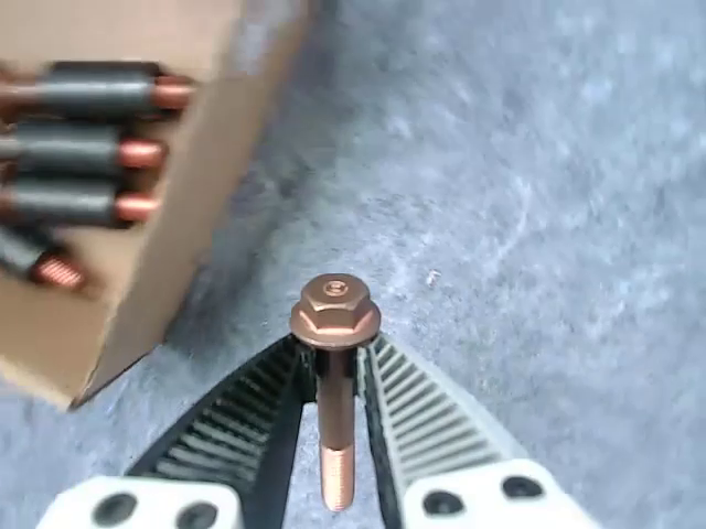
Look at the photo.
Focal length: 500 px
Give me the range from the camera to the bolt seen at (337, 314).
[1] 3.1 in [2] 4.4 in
2
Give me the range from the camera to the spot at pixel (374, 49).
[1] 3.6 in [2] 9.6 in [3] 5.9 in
3
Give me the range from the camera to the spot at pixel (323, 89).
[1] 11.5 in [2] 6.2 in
2
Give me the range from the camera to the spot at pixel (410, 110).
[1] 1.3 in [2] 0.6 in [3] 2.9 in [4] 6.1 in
4
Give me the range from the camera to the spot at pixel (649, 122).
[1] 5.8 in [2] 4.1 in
1
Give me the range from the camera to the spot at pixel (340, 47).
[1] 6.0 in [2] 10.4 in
1
